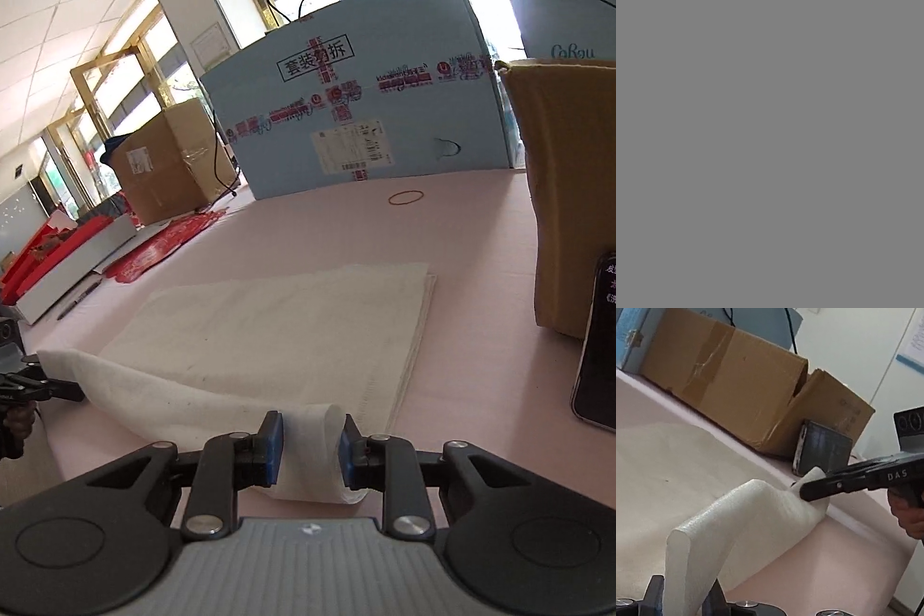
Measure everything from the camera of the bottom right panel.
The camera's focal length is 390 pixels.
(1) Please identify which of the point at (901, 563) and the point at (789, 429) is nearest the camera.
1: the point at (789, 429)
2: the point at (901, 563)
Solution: 2
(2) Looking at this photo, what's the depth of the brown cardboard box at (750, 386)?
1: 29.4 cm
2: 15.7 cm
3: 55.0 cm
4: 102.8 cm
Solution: 3
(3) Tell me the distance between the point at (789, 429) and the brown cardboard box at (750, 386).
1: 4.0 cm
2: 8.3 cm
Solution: 2
